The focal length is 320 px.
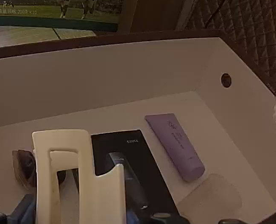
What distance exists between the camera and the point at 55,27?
0.53m

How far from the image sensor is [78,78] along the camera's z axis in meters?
0.36

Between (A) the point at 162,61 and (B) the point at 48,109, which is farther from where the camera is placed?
(A) the point at 162,61

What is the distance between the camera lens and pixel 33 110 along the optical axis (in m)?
0.36

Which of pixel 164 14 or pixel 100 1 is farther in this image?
pixel 164 14

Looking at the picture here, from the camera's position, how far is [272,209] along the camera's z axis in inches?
14.68

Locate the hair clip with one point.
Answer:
(73, 193)

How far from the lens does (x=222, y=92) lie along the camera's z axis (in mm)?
445

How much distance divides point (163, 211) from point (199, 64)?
0.777ft

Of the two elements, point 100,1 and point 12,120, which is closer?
point 12,120

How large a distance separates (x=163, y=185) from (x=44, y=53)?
0.18 metres

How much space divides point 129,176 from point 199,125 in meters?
0.18

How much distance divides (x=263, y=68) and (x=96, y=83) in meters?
0.51

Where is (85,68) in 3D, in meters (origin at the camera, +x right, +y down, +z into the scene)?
(-0.058, -0.050, 0.353)

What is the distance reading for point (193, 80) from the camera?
0.47 m

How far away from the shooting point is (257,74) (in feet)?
1.26

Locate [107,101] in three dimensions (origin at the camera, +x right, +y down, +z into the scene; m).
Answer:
(-0.040, -0.015, 0.416)

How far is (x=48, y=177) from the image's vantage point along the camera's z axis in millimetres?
135
